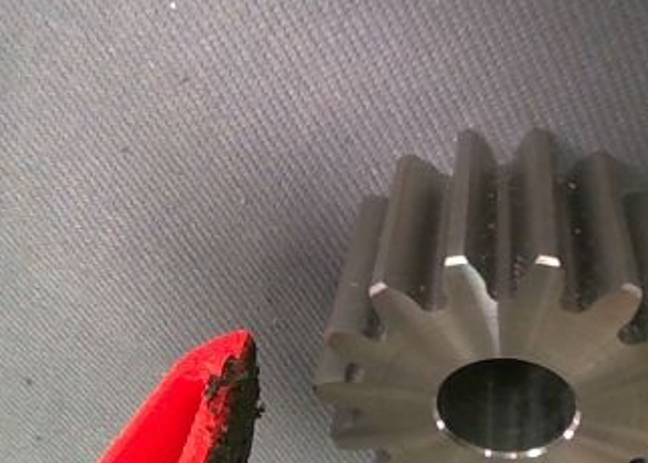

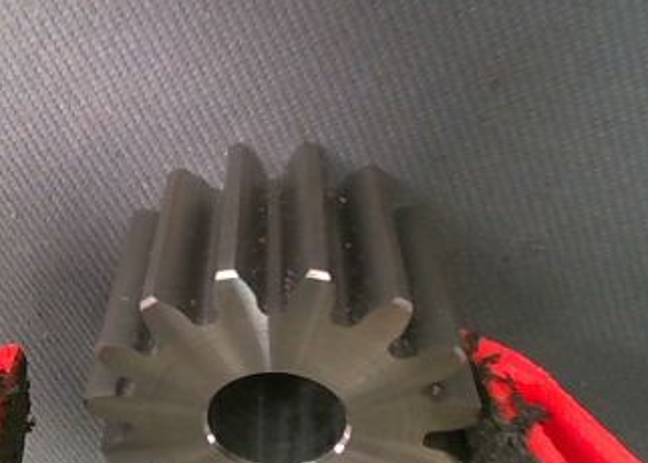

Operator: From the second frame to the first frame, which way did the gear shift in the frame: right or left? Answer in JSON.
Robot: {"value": "right"}
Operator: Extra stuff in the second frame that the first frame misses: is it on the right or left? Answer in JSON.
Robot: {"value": "right"}
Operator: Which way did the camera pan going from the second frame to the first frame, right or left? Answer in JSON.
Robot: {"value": "left"}
